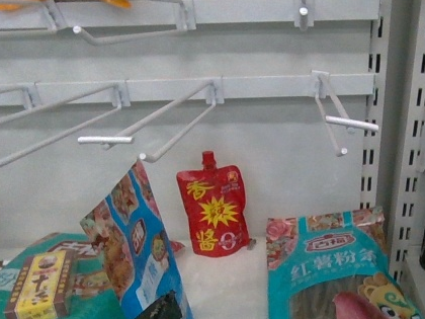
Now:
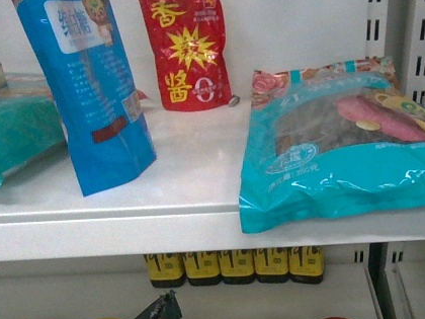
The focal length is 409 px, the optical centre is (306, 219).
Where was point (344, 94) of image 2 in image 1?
[341, 285]
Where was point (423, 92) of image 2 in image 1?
[408, 228]
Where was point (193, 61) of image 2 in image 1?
[219, 221]
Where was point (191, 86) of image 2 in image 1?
[217, 240]
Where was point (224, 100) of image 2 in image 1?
[243, 243]
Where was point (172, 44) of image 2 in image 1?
[202, 210]
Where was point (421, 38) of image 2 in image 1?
[406, 190]
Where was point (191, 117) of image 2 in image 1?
[218, 266]
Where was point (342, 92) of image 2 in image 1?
[339, 280]
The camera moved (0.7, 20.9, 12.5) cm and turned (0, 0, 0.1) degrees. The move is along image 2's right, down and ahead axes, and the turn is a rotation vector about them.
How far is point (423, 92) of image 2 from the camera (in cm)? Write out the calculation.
Match in image 1: (408, 228)
Lens distortion: small
With the camera's turn undone = (408, 228) rotated by (0, 0, -0.1) degrees = (408, 228)
Disparity in y = 228 − 92 = 136 px
Pixels from centre = 228 − 219 = 9 px
Depth = (focal length × move down − pixels from centre × move ahead) / disparity = (409 × 20.9 − 9 × 12.5) / 136 = (8548.1 − 112.5) / 136 = 8435.6 / 136 = 62.0 cm
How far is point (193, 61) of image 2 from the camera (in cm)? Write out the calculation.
Match in image 1: (219, 221)
Lens distortion: small
With the camera's turn undone = (219, 221) rotated by (0, 0, -0.1) degrees = (219, 221)
Disparity in y = 221 − 61 = 160 px
Pixels from centre = 221 − 219 = 2 px
Depth = (focal length × move down − pixels from centre × move ahead) / disparity = (409 × 20.9 − 2 × 12.5) / 160 = (8548.1 − 25) / 160 = 8523.1 / 160 = 53.3 cm
